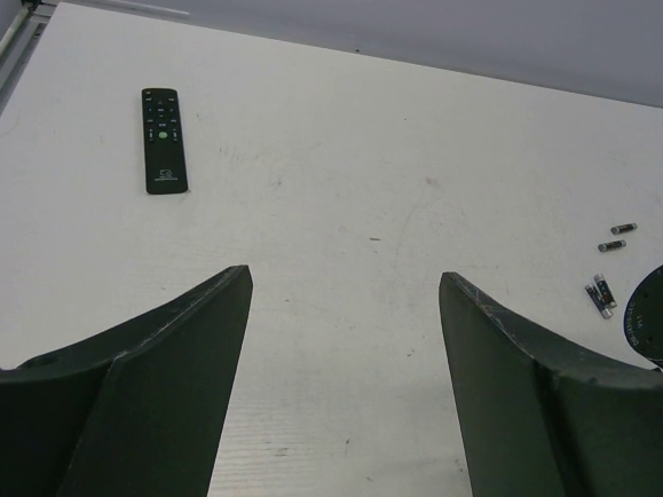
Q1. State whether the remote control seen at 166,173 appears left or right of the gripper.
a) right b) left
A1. b

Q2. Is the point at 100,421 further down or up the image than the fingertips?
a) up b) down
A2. b

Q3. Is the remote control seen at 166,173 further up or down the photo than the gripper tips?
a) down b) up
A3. b

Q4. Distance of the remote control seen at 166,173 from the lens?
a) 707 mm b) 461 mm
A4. b

